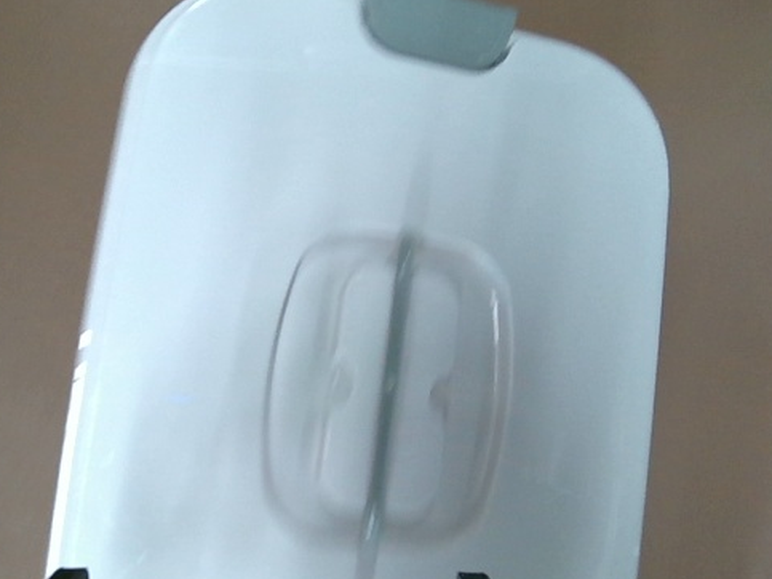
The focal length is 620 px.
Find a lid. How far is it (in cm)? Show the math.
Position in the image: (197, 250)
Endpoints: (79, 344), (652, 400)
Apparent span = √((652 - 79)² + (400 - 344)²) = 576 px
True span ≈ 25.2 cm
Depth = focal length · true span / apparent span = 620 · 25.2 / 576 = 27.1 cm
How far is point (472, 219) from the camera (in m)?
0.28
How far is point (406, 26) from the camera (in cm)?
27.6
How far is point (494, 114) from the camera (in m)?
0.28
